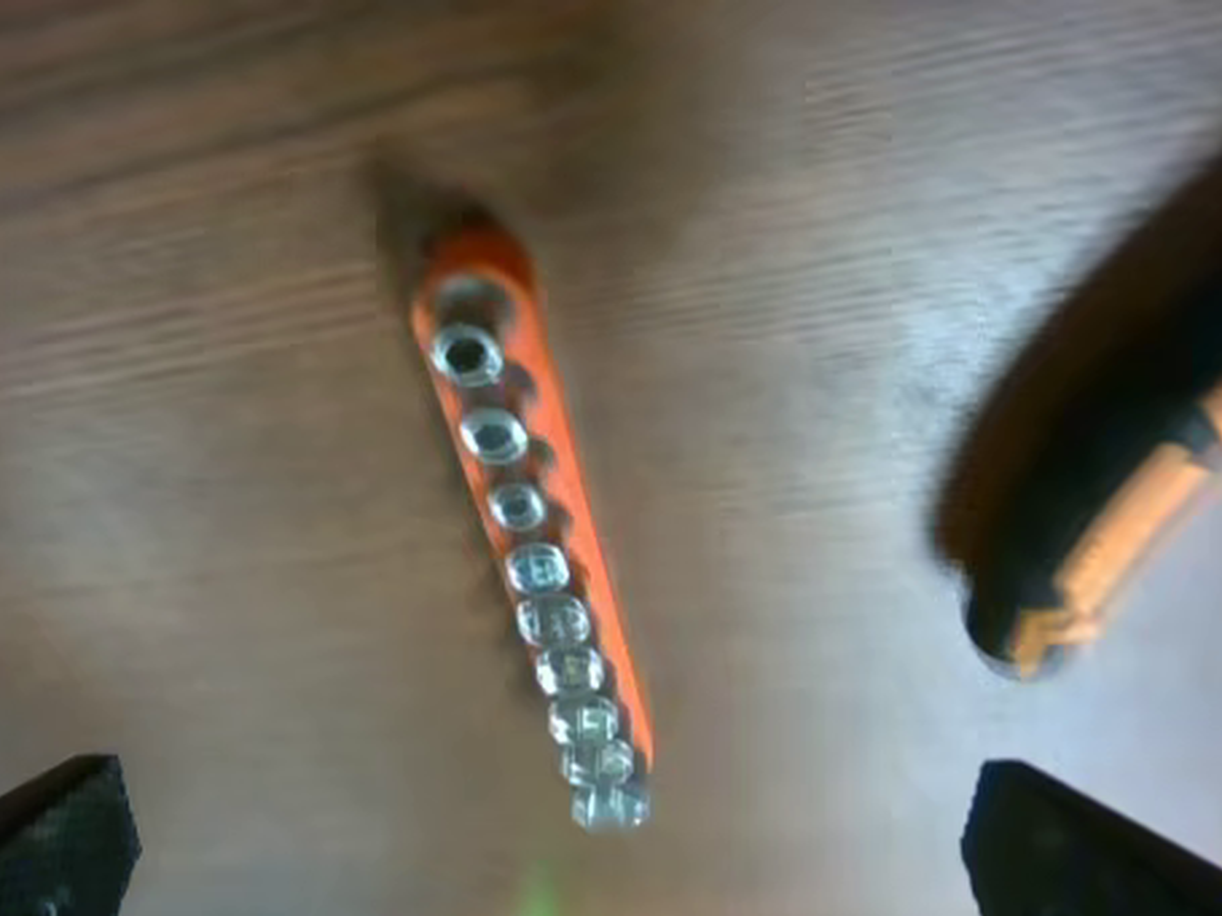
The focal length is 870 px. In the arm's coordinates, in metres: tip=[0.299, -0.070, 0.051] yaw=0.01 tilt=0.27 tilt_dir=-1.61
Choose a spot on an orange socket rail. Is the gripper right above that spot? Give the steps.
Orange socket rail: pixel (479, 256)
Spot straight below the gripper: (545, 528)
Error right in the image: about -0.009 m
Error up in the image: about 0.038 m
Image right, in the arm's axes = (cos(yaw), sin(yaw)) = (cos(0.01), sin(0.01)) = (1.000, 0.010)
Image up, in the arm's axes = (-sin(yaw), cos(yaw)) = (-0.010, 1.000)
Move = error right * image right + error up * image up = -0.009 * (1.000, 0.010) + 0.038 * (-0.010, 1.000) = (-0.009, 0.038) m
Target = tip + move = (0.299, -0.070) + (-0.009, 0.038) = (0.290, -0.032) m
Distance to move = sqrt((-0.009)^2 + 0.038^2) = 0.039 m
Lined up (within 0.02 m)? 0.039 >= 0.02, so no
